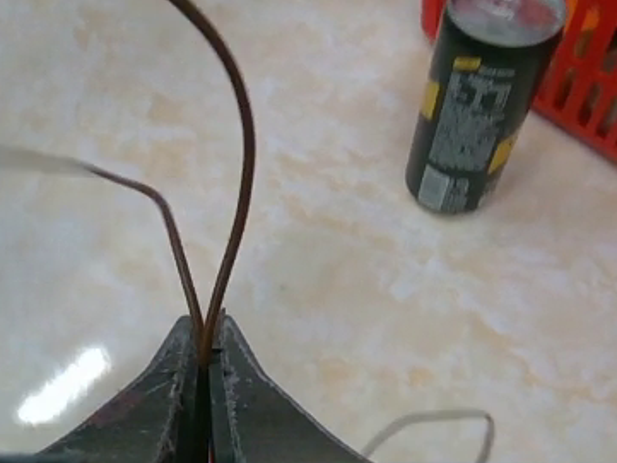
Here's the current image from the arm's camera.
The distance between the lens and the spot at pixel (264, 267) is 42.6 cm.
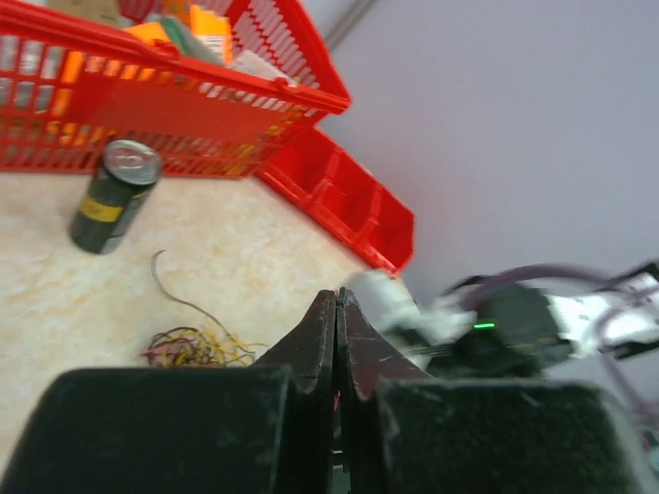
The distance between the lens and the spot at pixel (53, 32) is 29.6 cm.
